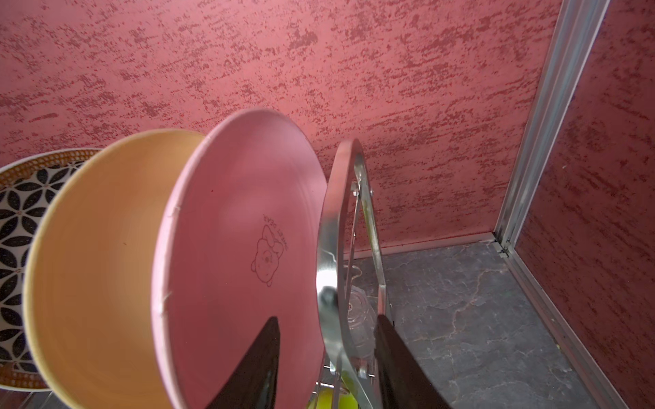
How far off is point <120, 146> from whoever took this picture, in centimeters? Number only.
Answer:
14
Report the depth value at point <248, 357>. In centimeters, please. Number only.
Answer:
7
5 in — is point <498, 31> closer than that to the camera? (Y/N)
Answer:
N
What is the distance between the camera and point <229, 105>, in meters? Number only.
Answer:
0.39
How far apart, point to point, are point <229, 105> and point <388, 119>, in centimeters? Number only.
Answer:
27
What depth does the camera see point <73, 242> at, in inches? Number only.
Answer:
5
